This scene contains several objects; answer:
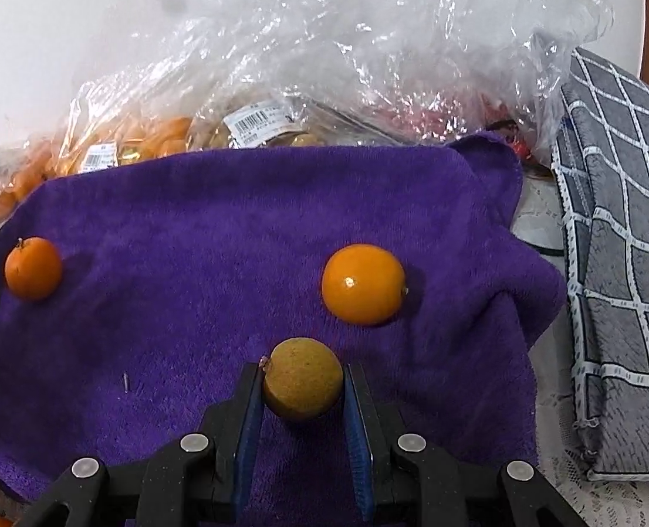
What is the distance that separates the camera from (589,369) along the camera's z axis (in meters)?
0.109

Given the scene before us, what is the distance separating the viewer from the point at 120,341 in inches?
6.12

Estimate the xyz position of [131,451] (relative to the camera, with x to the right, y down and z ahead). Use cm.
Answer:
(-7.7, 7.5, 11.5)

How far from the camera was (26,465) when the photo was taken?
104mm

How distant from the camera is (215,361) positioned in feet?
0.476

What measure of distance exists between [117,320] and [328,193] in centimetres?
13.7

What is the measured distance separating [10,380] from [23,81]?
0.408m

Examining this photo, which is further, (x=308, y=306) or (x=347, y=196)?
(x=347, y=196)

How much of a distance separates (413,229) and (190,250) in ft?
0.408

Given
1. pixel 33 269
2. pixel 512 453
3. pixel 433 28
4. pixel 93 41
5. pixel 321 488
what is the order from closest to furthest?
pixel 512 453
pixel 321 488
pixel 33 269
pixel 433 28
pixel 93 41

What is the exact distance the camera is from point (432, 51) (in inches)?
7.98

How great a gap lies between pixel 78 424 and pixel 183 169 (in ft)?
0.545

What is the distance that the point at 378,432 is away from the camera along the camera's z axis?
0.081 meters

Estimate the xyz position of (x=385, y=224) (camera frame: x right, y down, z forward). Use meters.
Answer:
(0.033, -0.021, 0.190)

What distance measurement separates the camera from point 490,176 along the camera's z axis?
19.7 cm

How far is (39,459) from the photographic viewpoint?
0.352ft

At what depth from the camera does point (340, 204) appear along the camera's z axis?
0.671 feet

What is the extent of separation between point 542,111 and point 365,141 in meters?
0.120

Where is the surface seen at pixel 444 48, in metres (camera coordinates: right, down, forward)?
(0.079, -0.139, 0.195)

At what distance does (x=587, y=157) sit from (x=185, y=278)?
0.233 metres

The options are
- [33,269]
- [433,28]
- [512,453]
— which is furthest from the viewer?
[433,28]

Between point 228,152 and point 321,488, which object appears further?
point 228,152
